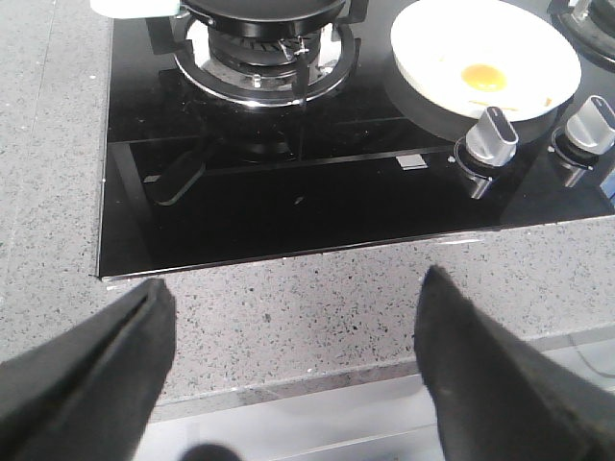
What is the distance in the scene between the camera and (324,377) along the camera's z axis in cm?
29.4

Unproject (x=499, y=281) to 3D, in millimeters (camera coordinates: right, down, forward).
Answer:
(138, 53, 343)

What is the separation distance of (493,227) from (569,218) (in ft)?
0.215

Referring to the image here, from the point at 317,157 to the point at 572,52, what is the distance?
29.3cm

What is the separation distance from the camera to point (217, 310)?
12.32 inches

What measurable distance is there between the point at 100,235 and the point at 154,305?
0.264 meters

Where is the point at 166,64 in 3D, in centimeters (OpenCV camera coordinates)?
(-13.4, -13.7, 45.0)

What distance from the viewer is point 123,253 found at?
33.0 centimetres

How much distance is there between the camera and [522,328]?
0.323m

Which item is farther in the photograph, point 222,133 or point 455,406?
point 222,133

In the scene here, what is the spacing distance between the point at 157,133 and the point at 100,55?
4.95 inches

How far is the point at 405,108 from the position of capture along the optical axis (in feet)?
1.442

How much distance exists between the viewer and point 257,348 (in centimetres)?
30.1

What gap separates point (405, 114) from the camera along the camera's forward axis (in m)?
0.434

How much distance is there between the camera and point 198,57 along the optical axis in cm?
43.9

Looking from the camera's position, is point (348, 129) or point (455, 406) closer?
point (455, 406)

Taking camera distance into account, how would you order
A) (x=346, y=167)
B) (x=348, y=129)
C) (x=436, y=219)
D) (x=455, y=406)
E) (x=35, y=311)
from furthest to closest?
1. (x=348, y=129)
2. (x=346, y=167)
3. (x=436, y=219)
4. (x=35, y=311)
5. (x=455, y=406)

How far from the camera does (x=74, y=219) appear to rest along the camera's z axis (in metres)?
0.347

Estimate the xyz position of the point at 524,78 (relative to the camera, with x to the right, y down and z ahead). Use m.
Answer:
(0.216, -0.131, 0.474)

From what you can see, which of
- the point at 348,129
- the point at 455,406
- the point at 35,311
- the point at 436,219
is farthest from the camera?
the point at 348,129

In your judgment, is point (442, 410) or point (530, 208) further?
point (530, 208)

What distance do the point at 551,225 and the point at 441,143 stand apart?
11.1 cm

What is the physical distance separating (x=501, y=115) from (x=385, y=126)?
0.095 metres
